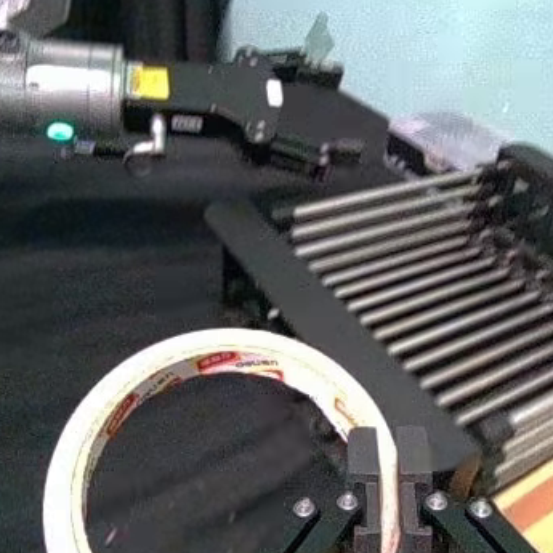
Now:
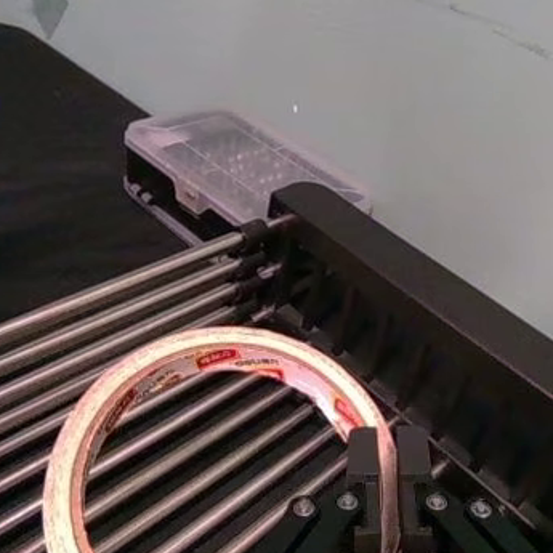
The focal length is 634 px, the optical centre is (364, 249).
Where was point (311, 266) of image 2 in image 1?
[524, 196]
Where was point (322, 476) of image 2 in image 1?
[530, 316]
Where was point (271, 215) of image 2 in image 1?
[499, 161]
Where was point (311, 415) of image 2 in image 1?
[521, 287]
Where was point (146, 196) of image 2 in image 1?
[402, 164]
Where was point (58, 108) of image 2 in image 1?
[330, 114]
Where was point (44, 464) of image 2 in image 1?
[366, 287]
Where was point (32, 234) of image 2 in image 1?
[331, 184]
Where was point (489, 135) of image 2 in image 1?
out of view
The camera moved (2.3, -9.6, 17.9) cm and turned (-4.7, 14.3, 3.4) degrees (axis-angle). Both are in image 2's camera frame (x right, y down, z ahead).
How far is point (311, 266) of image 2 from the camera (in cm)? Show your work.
In image 1: (524, 196)
Lens distortion: small
Without the rotation = (524, 196) rotated by (4.7, -14.3, -3.4) degrees = (358, 141)
Shift in y = 141 - 266 = -125 px
Pixels from centre = 141 - 249 = -108 px
Depth = (focal length * move down - pixels from centre * move ahead) / shift = (634 * (-9.6) - (-108) * 17.9) / (-125) = (-6086.4 - (-1933.2)) / (-125) = -4153.2 / (-125) = 33.2 cm
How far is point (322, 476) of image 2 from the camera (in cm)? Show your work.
In image 1: (530, 316)
Lens distortion: small
Without the rotation = (530, 316) rotated by (4.7, -14.3, -3.4) degrees = (370, 257)
Shift in y = 257 - 476 = -219 px
Pixels from centre = 257 - 249 = 8 px
Depth = (focal length * move down - pixels from centre * move ahead) / shift = (634 * (-9.6) - 8 * 17.9) / (-219) = (-6086.4 - 143.2) / (-219) = -6229.6 / (-219) = 28.4 cm
